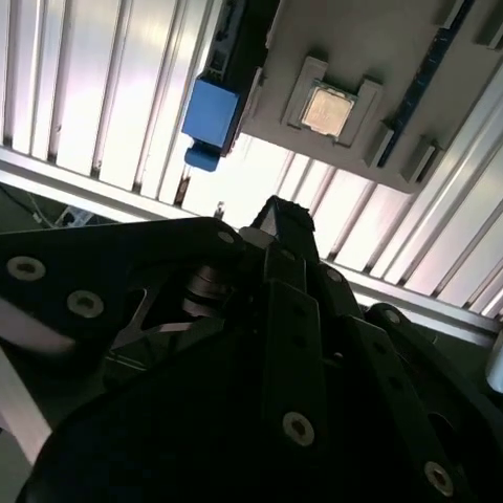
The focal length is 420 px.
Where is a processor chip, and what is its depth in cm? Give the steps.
Pixel: (328, 107)
Edges: (318, 132), (336, 90)
Size in pixels = √((336 - 318)² + (132 - 90)²) = 46 px
Real size ≈ 3.4 cm
Distance from the camera = focal length × real size / size in pixels = 420 × 3.4 / 46 = 31.0 cm
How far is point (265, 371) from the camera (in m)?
0.072
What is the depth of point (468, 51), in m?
0.309
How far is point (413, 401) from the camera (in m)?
0.080
